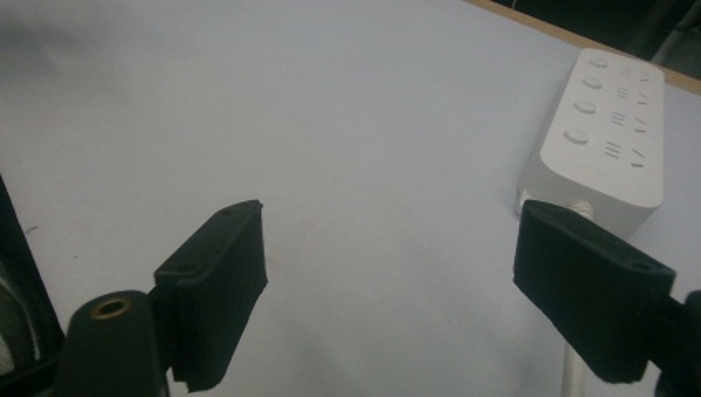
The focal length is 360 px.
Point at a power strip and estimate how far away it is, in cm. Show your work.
Position in the image: (594, 161)
Endpoints: (548, 127), (661, 156)
Apparent size = sqrt((661 - 548)**2 + (156 - 127)**2) = 117 px
Real size ~ 6.8 cm
Distance from the camera = focal length * real size / apparent size = 360 * 6.8 / 117 = 20.9 cm
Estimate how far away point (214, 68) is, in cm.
30.5
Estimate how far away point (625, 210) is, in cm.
18.8
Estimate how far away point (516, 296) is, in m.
0.179
